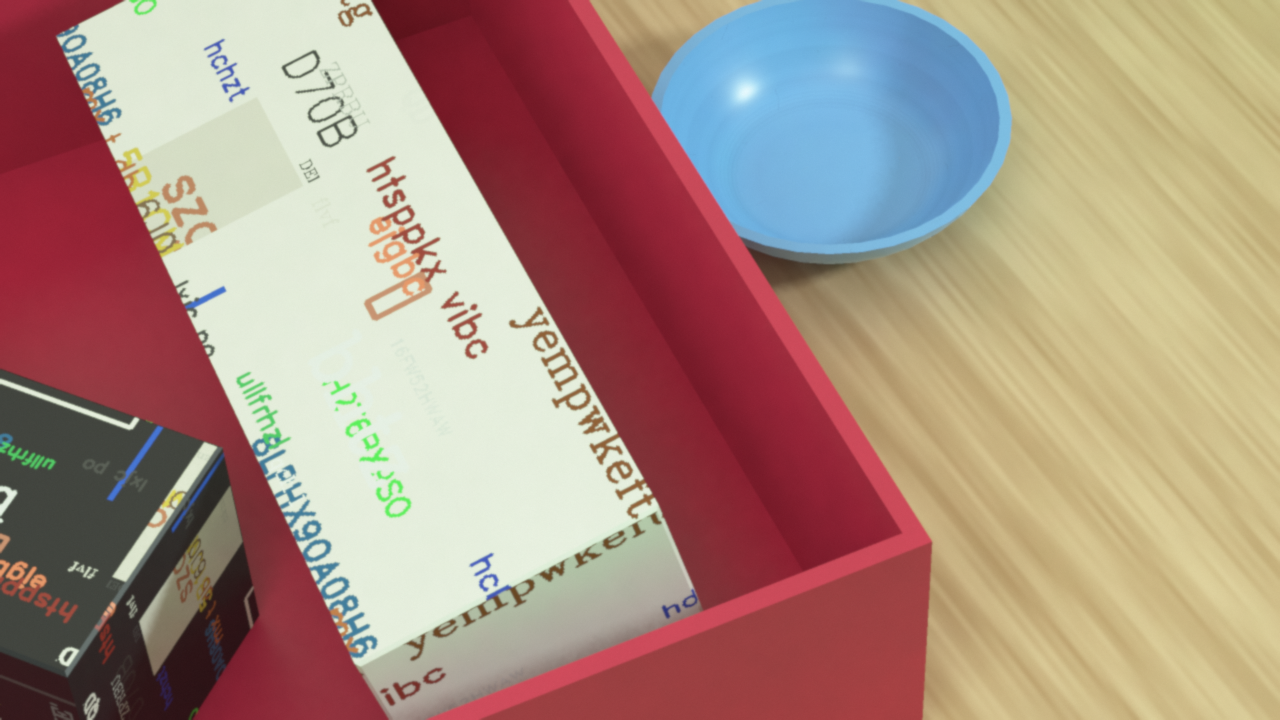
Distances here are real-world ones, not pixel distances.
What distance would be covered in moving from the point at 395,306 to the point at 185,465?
0.057 metres

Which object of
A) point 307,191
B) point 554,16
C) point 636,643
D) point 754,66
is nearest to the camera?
point 636,643

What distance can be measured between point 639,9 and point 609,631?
242 mm

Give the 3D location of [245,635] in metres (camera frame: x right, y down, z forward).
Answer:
(-0.091, 0.063, 0.750)

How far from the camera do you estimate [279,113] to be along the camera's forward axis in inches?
29.64

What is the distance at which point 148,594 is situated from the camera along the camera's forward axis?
27.29 inches

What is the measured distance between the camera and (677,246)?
2.499ft

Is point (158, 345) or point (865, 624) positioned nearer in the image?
point (865, 624)

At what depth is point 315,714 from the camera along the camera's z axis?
73.7 cm

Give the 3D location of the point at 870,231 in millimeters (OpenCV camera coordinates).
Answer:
(58, -32, 822)

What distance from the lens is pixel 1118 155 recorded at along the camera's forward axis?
841mm

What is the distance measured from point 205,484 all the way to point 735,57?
0.698 ft

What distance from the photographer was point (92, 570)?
68.5 centimetres

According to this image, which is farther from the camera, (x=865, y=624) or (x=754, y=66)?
(x=754, y=66)

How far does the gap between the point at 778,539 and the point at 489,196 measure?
0.132 m

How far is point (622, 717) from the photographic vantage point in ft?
2.200

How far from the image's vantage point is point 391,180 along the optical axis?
28.89 inches

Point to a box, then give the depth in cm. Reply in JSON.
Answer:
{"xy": [379, 346], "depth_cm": 70.8}
